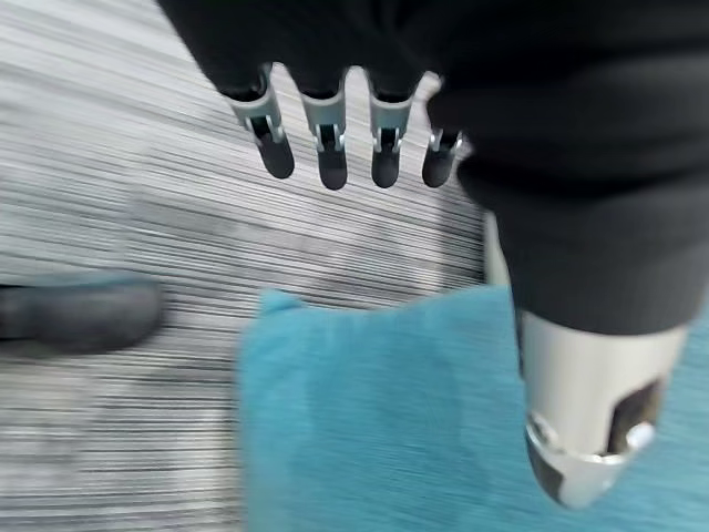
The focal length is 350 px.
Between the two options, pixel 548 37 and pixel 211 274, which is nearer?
pixel 548 37

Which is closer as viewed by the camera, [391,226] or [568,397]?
[568,397]

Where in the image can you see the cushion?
[378,409]

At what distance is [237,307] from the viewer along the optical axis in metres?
0.441

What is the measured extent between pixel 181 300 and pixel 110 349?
8.6 cm

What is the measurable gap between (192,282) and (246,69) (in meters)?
0.392

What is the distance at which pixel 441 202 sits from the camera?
1.934ft

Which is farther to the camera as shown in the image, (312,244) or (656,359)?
(312,244)

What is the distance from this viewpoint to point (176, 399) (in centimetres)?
39.8

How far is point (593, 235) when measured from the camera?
5.2 cm

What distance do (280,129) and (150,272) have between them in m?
0.339

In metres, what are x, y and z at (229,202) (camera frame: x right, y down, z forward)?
(-0.177, -0.112, 0.463)

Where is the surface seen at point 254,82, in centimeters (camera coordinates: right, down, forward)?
(-3.1, -5.9, 10.2)

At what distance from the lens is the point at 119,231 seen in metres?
0.408

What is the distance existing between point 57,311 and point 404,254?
42.5 centimetres

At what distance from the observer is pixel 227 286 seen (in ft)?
1.462

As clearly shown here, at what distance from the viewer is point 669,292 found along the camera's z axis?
0.054 meters

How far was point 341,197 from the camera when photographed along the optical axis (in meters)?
0.522
